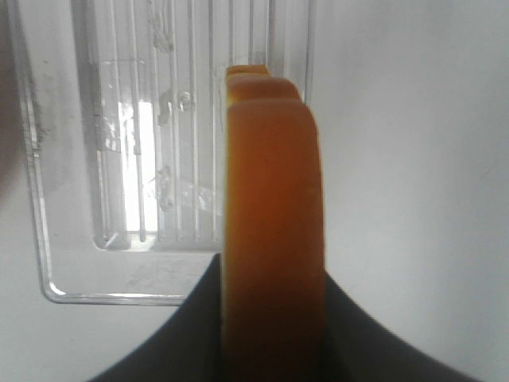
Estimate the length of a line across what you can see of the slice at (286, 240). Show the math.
Real size ≈ 1.8 cm
Edge pixels: (225, 240), (322, 240)
Apparent size = 322 - 225 = 97 px
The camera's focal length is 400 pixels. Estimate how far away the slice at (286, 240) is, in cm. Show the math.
Distance from the camera = focal length · real size / apparent size = 400 · 1.8 / 97 = 7.4 cm
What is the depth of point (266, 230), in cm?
7.2
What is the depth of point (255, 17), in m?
0.218
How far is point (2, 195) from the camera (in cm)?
24.6
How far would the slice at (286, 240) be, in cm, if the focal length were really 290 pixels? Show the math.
Distance from the camera = focal length · real size / apparent size = 290 · 1.8 / 97 = 5.4 cm
